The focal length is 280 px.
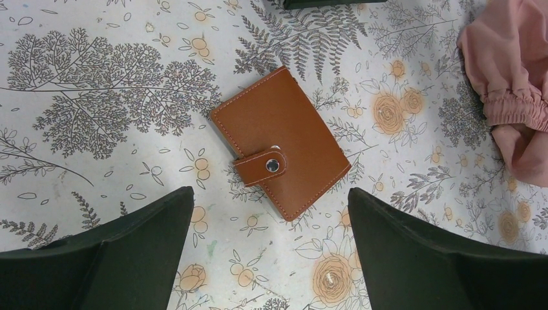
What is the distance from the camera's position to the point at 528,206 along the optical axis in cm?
36.2

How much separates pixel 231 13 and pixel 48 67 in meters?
0.139

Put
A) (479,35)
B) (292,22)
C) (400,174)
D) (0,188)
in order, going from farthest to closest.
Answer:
1. (479,35)
2. (400,174)
3. (292,22)
4. (0,188)

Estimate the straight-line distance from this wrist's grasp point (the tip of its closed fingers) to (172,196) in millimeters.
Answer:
50

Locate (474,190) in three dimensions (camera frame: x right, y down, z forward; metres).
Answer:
(0.234, 0.039, 0.324)

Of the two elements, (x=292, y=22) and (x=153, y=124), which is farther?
(x=292, y=22)

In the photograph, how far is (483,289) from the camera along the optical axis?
55 mm

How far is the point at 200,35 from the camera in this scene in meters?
0.220

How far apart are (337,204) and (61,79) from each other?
0.741 feet

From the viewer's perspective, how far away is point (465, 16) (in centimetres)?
36.6

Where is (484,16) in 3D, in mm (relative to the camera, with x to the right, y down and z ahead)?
(263, -178, 346)

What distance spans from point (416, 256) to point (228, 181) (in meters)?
0.154

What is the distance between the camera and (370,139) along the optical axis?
27.3 centimetres

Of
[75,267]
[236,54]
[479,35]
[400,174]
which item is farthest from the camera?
[479,35]

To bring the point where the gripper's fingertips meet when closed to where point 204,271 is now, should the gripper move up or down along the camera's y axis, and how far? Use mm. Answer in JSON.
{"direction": "down", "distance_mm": 62}

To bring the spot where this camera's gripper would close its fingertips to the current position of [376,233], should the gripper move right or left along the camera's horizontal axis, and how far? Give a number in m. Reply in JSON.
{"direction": "right", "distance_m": 0.042}

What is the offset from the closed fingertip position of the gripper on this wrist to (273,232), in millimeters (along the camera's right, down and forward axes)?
(1, 40, 72)

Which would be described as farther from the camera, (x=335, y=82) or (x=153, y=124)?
(x=335, y=82)

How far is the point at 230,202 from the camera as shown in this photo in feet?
0.693

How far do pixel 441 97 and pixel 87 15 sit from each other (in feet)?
1.156

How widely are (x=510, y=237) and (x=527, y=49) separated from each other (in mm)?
227

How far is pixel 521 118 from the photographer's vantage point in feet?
1.016

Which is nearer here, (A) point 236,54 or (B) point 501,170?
(A) point 236,54

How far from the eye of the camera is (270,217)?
0.728 ft

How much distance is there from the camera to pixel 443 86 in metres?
0.328

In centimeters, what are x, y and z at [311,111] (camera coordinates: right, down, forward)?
(3.1, -3.9, 23.4)

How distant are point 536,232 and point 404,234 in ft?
1.351
